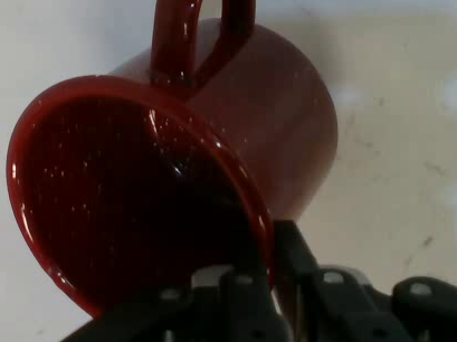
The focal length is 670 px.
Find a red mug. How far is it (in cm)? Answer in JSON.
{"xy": [142, 167], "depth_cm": 25.4}
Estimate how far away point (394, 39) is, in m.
0.276
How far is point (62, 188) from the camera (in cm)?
22.2
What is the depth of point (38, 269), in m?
0.387
